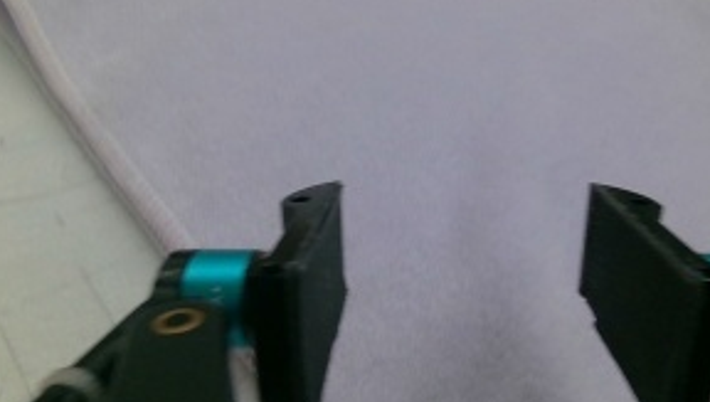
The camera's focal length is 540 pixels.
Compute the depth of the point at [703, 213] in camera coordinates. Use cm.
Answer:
About 18.9 cm from the camera.
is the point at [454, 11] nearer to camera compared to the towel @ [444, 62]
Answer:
Nope
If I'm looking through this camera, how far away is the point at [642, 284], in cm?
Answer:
Maybe 7.7 cm.
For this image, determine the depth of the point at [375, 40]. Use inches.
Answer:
Roughly 9.6 in from the viewpoint.
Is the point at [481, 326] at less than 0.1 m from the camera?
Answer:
Nope
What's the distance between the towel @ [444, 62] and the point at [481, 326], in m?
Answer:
Straight line: 0.134 m.
